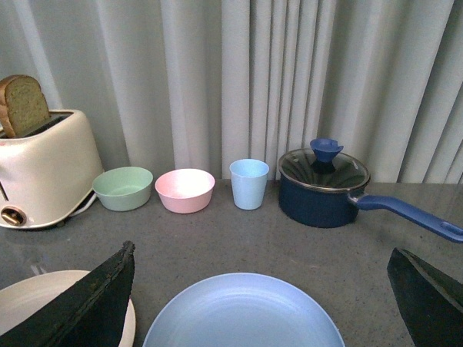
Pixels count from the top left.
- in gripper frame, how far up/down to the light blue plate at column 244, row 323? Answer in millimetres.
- 272 millimetres down
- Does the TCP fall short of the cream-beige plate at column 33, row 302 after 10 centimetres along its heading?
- yes
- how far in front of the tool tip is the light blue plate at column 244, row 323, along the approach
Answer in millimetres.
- approximately 172 millimetres
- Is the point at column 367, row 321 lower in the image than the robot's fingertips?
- yes
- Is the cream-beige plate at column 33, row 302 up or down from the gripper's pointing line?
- down
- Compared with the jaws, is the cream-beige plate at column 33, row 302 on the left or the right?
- left
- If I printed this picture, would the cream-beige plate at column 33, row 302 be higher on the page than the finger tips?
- no
